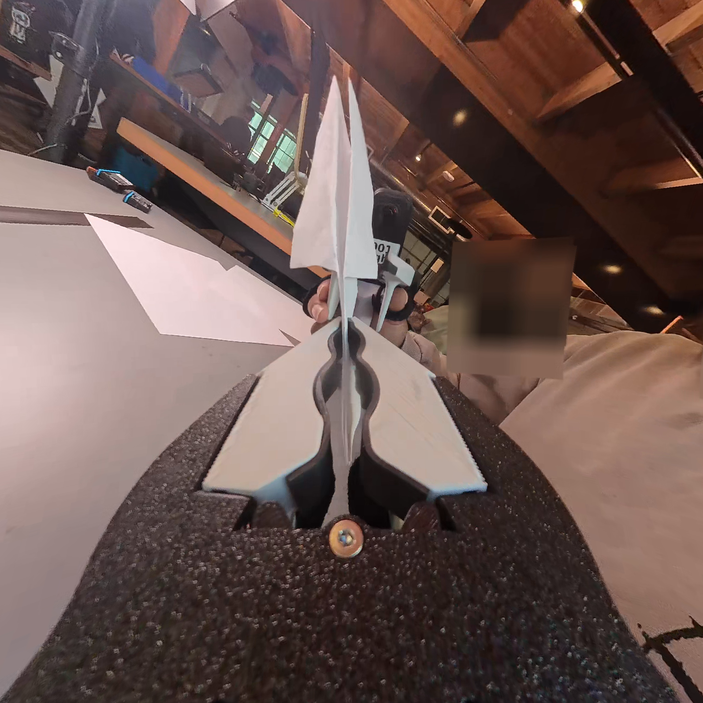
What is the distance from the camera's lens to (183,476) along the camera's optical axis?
66mm

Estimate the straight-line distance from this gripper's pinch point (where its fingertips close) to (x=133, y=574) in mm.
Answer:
121

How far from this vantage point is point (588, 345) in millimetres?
370

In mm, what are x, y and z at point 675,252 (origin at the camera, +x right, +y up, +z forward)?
(4134, 1269, 3765)

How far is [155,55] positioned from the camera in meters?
3.029

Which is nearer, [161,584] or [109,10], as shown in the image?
[161,584]

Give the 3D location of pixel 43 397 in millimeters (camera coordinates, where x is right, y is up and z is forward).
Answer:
(-198, -29, 189)

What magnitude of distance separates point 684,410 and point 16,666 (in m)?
0.451

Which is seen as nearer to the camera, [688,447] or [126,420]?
[126,420]

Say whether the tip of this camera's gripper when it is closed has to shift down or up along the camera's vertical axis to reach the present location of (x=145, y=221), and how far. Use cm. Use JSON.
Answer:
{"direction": "up", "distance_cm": 22.5}

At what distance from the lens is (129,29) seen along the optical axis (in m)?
0.557

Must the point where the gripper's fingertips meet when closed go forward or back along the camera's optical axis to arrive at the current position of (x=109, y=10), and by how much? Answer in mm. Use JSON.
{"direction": "forward", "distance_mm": 314}

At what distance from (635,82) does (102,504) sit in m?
3.552

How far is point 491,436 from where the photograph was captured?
7.6 cm

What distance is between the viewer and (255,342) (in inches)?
16.78

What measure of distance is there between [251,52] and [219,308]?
248.82 inches

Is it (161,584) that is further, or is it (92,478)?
(92,478)

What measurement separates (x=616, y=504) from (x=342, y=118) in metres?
0.336

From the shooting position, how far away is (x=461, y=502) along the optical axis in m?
0.062

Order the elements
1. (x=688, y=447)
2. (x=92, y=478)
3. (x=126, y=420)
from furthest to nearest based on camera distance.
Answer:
(x=688, y=447), (x=126, y=420), (x=92, y=478)

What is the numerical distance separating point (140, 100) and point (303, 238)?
11.612 feet

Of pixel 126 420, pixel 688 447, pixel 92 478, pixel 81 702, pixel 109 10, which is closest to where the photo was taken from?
pixel 81 702

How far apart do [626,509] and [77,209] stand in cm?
71.8

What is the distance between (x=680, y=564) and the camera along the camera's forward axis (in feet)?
0.665

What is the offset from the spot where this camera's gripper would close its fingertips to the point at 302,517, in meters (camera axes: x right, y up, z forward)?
(-0.038, -0.143, 0.076)

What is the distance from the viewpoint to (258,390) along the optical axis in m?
0.090

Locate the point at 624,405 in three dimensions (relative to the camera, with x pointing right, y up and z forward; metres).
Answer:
(0.272, -0.054, 0.294)
